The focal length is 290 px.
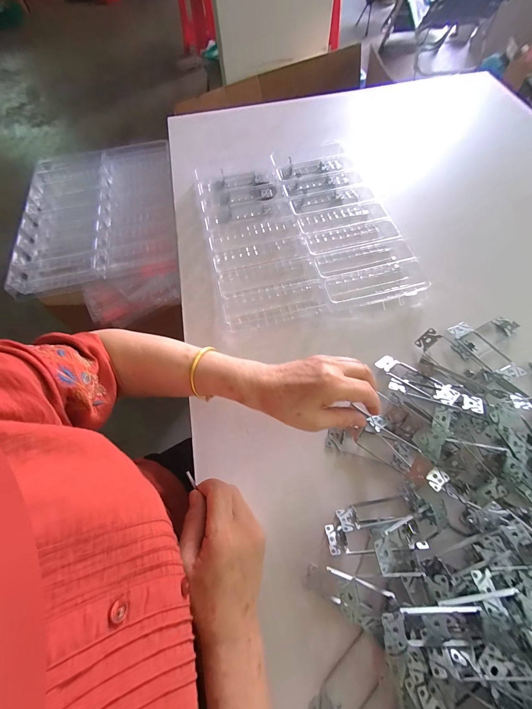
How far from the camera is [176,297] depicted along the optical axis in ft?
2.612

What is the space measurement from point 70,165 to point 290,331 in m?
0.758

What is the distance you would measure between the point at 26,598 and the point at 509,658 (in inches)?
15.87

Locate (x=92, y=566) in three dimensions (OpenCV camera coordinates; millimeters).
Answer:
(-121, 148, 199)

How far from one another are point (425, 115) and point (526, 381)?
0.747m

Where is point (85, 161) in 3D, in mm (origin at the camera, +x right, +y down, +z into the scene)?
(-469, -502, 744)

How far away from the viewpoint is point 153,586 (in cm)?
22.0

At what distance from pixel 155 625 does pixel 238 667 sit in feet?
0.325

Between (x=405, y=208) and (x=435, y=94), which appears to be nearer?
(x=435, y=94)

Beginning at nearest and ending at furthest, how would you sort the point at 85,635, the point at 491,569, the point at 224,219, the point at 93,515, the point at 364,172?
the point at 85,635 → the point at 93,515 → the point at 491,569 → the point at 224,219 → the point at 364,172

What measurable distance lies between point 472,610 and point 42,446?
398 millimetres

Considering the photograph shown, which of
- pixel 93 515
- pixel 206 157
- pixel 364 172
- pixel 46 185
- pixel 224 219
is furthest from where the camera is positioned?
pixel 364 172

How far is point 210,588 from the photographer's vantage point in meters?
0.261

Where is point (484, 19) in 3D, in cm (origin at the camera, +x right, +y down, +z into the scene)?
(127.6, -196.1, 167.5)

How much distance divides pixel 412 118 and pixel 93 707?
3.730ft

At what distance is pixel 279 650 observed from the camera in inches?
11.72

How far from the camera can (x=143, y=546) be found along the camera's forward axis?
0.227 m

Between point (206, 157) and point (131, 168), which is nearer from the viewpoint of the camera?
point (206, 157)

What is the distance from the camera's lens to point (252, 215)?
0.573m

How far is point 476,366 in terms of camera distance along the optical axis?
0.416m

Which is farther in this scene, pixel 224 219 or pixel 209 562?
pixel 224 219

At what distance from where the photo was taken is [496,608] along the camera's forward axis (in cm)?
26.0

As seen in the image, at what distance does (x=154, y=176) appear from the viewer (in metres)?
0.674
